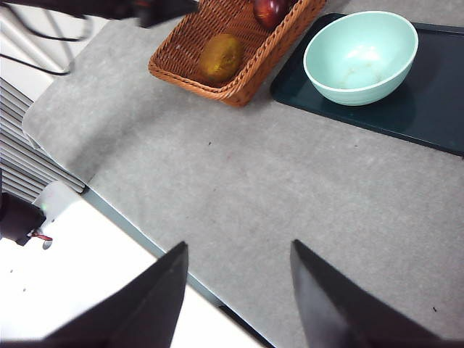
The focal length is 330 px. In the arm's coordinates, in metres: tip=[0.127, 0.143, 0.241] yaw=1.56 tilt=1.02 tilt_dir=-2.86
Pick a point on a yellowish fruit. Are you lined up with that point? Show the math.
Yellowish fruit: pixel (221, 56)
Spot straight below the gripper: (343, 331)
Gap right in the image: about -0.097 m
Gap up in the image: about 0.348 m
Image right, in the arm's axes = (cos(yaw), sin(yaw)) = (cos(1.56), sin(1.56)) = (0.011, 1.000)
Image up, in the arm's axes = (-sin(yaw), cos(yaw)) = (-1.000, 0.011)
Move = gap right * image right + gap up * image up = -0.097 * (0.011, 1.000) + 0.348 * (-1.000, 0.011) = (-0.349, -0.093) m
Goal = tip + move = (0.127, 0.143) + (-0.349, -0.093) = (-0.222, 0.050) m
Length of the move = sqrt((-0.349)^2 + (-0.093)^2) = 0.361 m
Lined up (within 0.02 m)? 0.361 >= 0.02, so no
